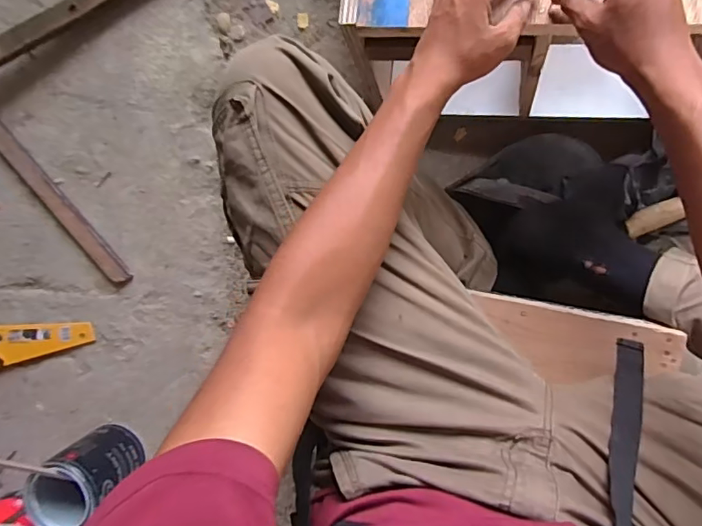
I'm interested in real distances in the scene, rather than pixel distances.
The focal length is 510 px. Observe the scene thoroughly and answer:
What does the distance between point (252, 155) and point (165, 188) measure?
1.308ft

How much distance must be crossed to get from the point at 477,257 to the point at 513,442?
22.3cm

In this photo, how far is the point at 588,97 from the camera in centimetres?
64.5

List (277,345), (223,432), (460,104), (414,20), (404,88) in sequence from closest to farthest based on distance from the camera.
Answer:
(223,432), (277,345), (404,88), (414,20), (460,104)

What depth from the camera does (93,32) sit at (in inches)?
30.21

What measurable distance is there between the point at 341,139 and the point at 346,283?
15.4 cm

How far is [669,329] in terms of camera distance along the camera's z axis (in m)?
0.516

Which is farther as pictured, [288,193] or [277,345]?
[288,193]

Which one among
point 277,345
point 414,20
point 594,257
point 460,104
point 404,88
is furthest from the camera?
point 460,104

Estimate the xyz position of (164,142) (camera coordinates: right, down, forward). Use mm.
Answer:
(-279, -182, 773)

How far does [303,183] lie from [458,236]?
0.708 feet

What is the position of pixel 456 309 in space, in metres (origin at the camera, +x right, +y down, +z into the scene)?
(0.096, 0.041, 0.464)

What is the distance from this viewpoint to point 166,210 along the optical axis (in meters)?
0.795

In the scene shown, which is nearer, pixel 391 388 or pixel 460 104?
pixel 391 388

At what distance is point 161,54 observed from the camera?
75.6cm

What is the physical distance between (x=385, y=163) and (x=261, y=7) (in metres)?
0.501

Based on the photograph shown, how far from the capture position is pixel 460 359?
453 mm

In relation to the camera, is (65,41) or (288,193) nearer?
(288,193)

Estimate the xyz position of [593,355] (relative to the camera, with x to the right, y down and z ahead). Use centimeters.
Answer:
(25.3, 9.6, 53.0)

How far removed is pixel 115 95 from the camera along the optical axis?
2.547ft

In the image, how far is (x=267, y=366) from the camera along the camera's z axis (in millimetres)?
309

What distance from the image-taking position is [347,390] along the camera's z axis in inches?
17.71

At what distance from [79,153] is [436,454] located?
688mm
